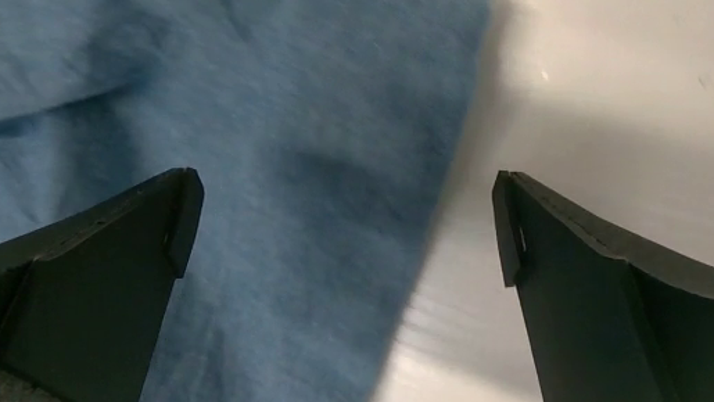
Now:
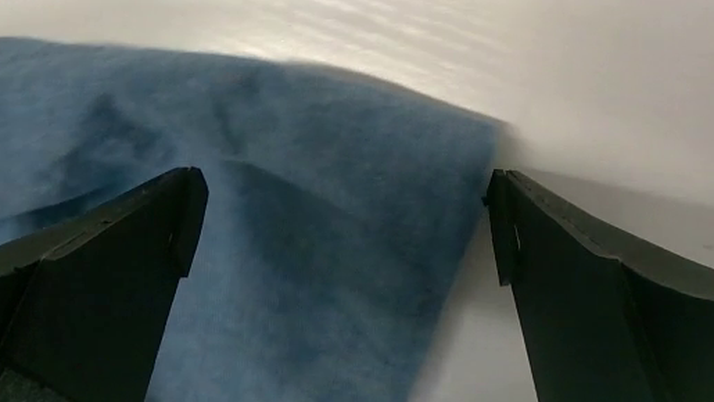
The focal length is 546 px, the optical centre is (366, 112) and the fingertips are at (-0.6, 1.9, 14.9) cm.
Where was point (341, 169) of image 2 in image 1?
[343, 40]
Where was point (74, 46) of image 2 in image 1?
out of view
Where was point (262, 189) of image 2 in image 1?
[271, 68]
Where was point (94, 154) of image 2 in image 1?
[114, 41]
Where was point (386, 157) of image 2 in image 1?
[384, 26]
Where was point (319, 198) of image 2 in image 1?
[324, 71]
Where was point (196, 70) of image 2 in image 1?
out of view
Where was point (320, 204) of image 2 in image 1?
[326, 76]
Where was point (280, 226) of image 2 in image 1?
[291, 102]
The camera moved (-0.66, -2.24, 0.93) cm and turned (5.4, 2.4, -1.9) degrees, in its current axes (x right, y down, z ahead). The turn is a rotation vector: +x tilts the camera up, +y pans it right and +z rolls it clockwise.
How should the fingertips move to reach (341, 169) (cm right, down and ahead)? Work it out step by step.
Same point in image 1: (343, 40)
Lens distortion: small
With the camera's turn undone = (343, 40) rotated by (-5.4, -2.4, 1.9) degrees = (322, 91)
Parallax in y = 91 − 169 = -78 px
Pixels from centre = 91 − 112 = -21 px
Depth = (focal length × move down − pixels from centre × move ahead) / parallax = (546 × (-2.24) − (-21) × 0.93) / (-78) = (-1223.04 − (-19.53)) / (-78) = -1203.51 / (-78) = 15.4 cm
Right of the camera = (x − centre x) × depth / focal length = (341 − 366) × 15.4 / 546 = -0.7 cm
Down from the camera = (y − centre y) × depth / focal length = (169 − 112) × 15.4 / 546 = 1.6 cm
From the fingertips = (right, down, depth) − fingertips = (-0.7, 1.6, 15.4) − (-0.6, 1.9, 14.9) = (-0.1, -0.3, 0.5) cm
Would the fingertips close on that exact spot? maybe
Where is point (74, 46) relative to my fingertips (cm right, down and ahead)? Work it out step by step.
Same point in image 1: out of view, so can't triangulate
Depth ≈ 17.1 cm
Right of the camera = (x − centre x) × depth / focal length = (74 − 366) × 17.1 / 546 = -9.1 cm
Down from the camera = (y − centre y) × depth / focal length = (46 − 112) × 17.1 / 546 = -2.1 cm
From the fingertips = (right, down, depth) − fingertips = (-9.1, -2.1, 17.1) − (-0.6, 1.9, 14.9) = (-8.5, -4.0, 2.2) cm
Would the fingertips close on that exact spot? no
